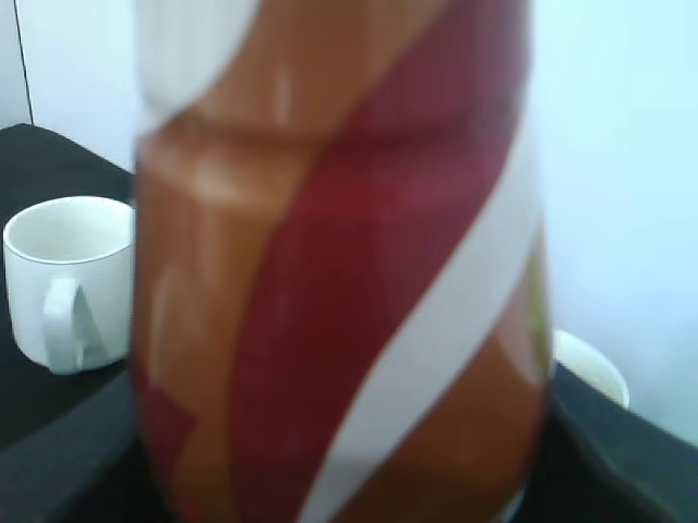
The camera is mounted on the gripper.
Of point (680, 167) and point (618, 300), the camera is farther from point (618, 300).
Point (670, 100) and point (606, 160) sit about 4.8 cm from each other.
The distance between the lens and point (606, 160) is 34.5 cm.
